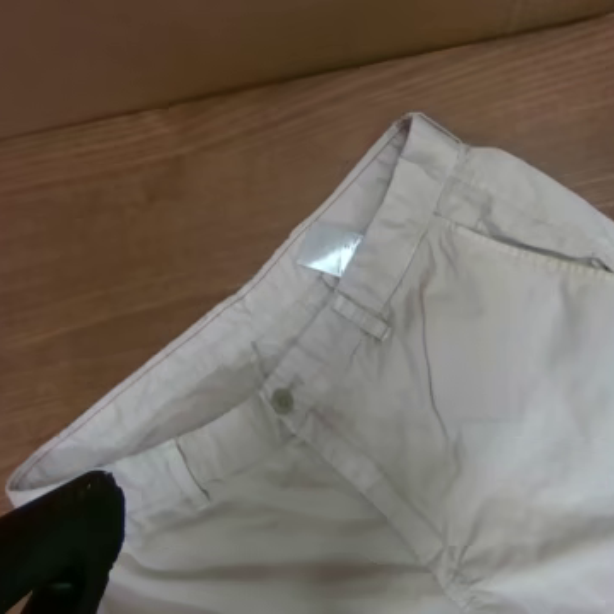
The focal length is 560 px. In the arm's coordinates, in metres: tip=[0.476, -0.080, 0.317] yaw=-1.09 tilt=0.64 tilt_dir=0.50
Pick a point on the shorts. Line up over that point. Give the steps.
Shorts: at (393, 446)
Where the gripper would land: (393, 433)
Gap right in the picture ≈ 0.000 m
Gap up in the picture ≈ -0.009 m
Picture right, in the arm's axes = (cos(yaw), sin(yaw)) = (cos(-1.09), sin(-1.09)) = (0.462, -0.887)
Picture up, in the arm's axes = (-sin(yaw), cos(yaw)) = (0.887, 0.462)
Move = gap right · picture right + gap up · picture up = 0.000 · (0.462, -0.887) + (-0.009) · (0.887, 0.462) = (-0.008, -0.004) m
New position = tip + move = (0.476, -0.080) + (-0.008, -0.004) = (0.468, -0.084) m
Length of the move = √((-0.008)² + (-0.004)²) = 0.009 m
Lined up before the move (within 0.02 m)? 0.009 < 0.02, so yes
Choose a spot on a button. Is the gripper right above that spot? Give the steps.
Button: at (282, 398)
Where the gripper would land: (393, 433)
Gap right in the picture ≈ -0.084 m
Gap up in the picture ≈ 0.025 m
Picture right, in the arm's axes = (cos(yaw), sin(yaw)) = (cos(-1.09), sin(-1.09)) = (0.462, -0.887)
Picture up, in the arm's axes = (-sin(yaw), cos(yaw)) = (0.887, 0.462)
Move = gap right · picture right + gap up · picture up = -0.084 · (0.462, -0.887) + 0.025 · (0.887, 0.462) = (-0.017, 0.086) m
New position = tip + move = (0.476, -0.080) + (-0.017, 0.086) = (0.459, 0.006) m
Length of the move = √((-0.017)² + 0.086²) = 0.088 m
Lined up (within 0.02 m)? 0.088 ≥ 0.02, so no
